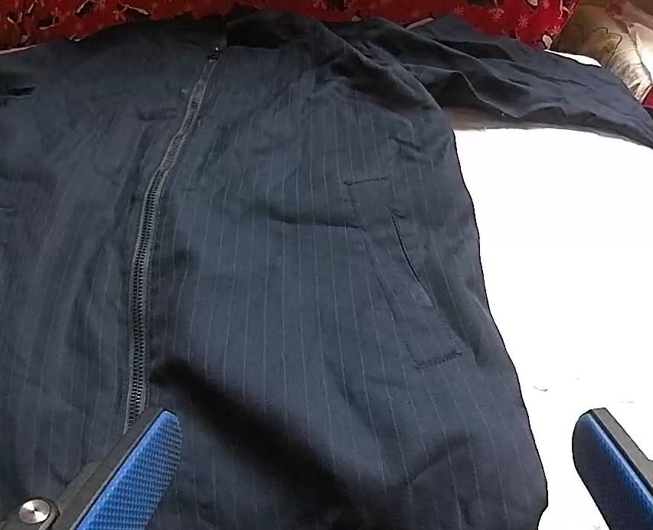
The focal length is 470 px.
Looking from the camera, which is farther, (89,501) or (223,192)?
(223,192)

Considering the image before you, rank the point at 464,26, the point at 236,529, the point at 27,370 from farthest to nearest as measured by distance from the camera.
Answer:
the point at 464,26
the point at 27,370
the point at 236,529

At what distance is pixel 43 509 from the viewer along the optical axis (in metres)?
0.065

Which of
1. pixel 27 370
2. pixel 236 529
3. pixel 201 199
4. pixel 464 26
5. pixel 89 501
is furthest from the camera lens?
pixel 464 26

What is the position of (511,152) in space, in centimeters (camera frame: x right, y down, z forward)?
(14.4, -8.9, 34.2)

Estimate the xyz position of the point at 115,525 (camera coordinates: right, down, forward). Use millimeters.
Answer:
(-43, 50, 75)

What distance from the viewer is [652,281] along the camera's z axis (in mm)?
265

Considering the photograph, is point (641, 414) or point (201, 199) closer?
point (641, 414)

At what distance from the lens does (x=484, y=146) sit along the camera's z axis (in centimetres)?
34.5

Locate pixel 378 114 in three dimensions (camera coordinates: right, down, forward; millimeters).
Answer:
(38, -114, 341)

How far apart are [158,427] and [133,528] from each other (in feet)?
0.086

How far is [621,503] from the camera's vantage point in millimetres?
72

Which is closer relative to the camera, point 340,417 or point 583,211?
point 340,417

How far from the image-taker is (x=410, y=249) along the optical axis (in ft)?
0.873

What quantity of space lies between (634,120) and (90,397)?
50.5 centimetres

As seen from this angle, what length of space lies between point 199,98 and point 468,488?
0.350m

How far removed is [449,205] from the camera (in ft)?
0.940

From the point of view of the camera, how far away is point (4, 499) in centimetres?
17.5

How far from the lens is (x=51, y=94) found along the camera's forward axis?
0.382m

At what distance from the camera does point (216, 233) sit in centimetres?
26.8

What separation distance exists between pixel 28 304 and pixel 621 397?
13.56 inches

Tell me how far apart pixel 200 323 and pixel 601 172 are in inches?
12.65

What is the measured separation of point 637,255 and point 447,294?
15.7 centimetres
